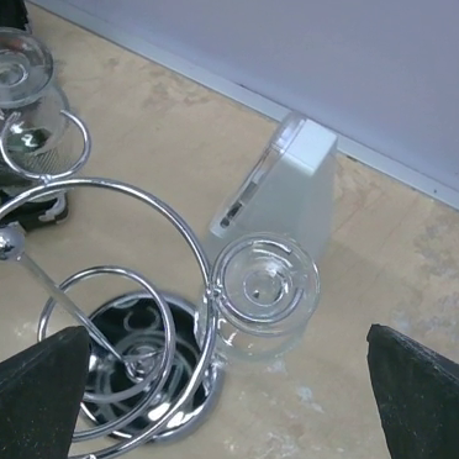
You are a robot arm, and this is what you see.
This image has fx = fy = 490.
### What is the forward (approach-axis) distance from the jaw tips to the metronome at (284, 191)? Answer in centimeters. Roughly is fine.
About 18 centimeters, forward only.

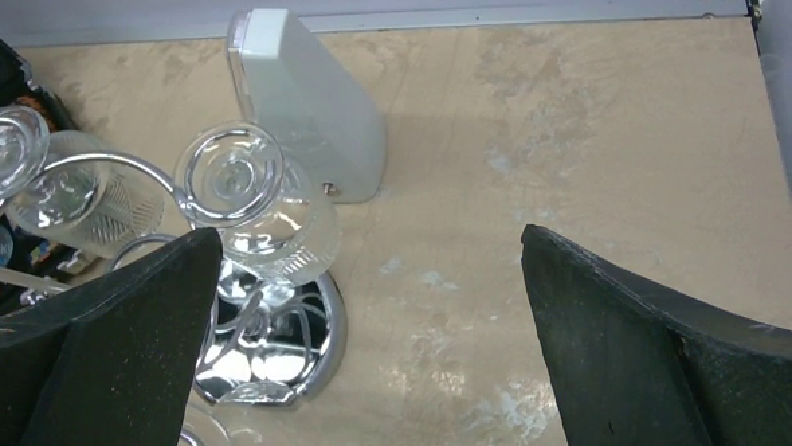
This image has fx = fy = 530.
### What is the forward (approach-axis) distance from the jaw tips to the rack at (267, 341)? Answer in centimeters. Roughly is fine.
About 9 centimeters, forward only.

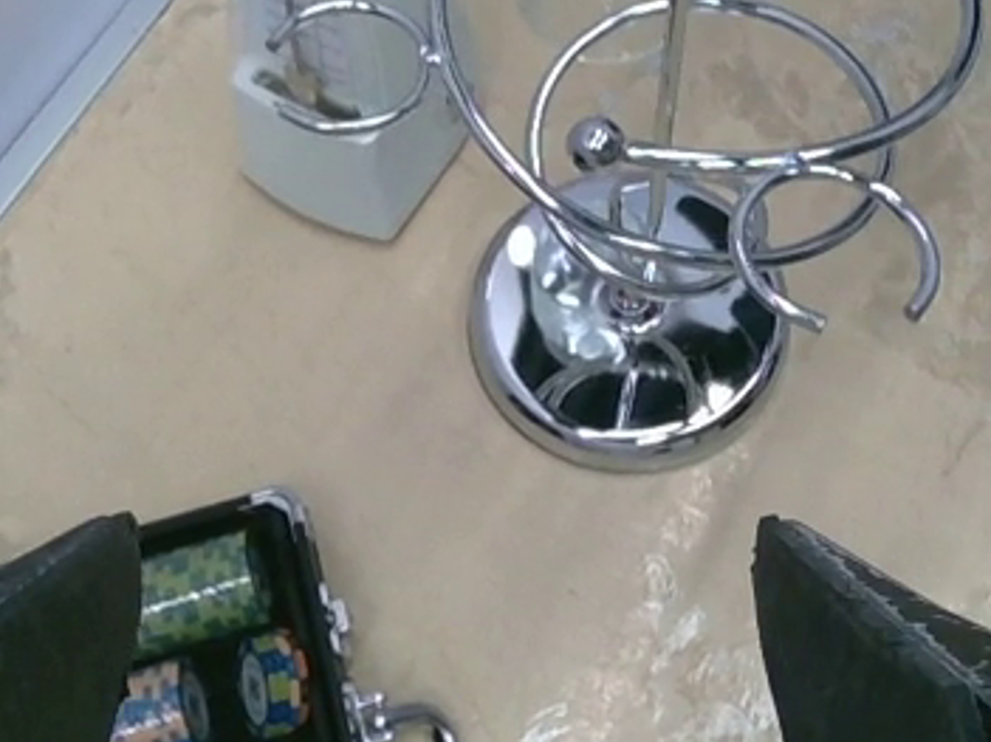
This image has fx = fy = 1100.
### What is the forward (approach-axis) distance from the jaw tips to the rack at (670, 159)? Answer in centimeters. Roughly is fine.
About 12 centimeters, forward only.

